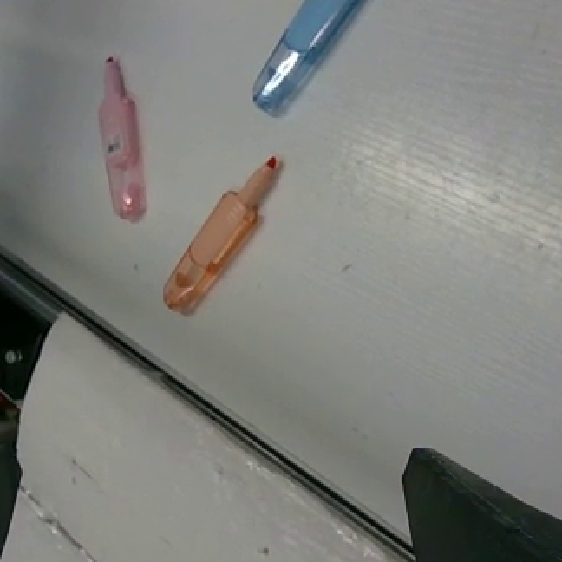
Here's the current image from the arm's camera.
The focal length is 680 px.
<question>How far forward is the blue marker at [332, 2], measured from the fingertips along where the gripper points?</question>
<answer>around 12.1 inches</answer>
<question>Tell me the along-axis distance from the gripper's tips to the pink marker at [120, 110].</question>
<answer>around 14.0 inches</answer>
<question>If you want to line up with the pink marker at [120, 110], is it a left or a right move?</question>
<answer>left</answer>
<question>Euclidean distance, fingertips → the orange marker at [231, 222]?</question>
<answer>around 11.0 inches</answer>
<question>do i go right to grab the blue marker at [332, 2]? (yes/no)</question>
<answer>yes</answer>
